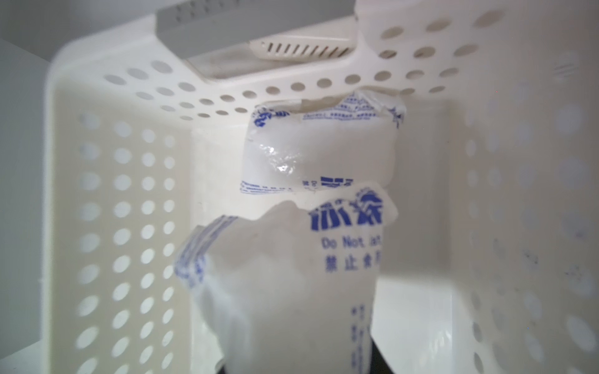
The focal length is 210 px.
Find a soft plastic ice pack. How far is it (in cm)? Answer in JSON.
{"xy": [331, 147], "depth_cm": 10.6}
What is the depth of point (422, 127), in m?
0.131
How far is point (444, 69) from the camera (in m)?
0.099
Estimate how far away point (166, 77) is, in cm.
11.2
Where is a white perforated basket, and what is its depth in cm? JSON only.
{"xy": [487, 303], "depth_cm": 10.3}
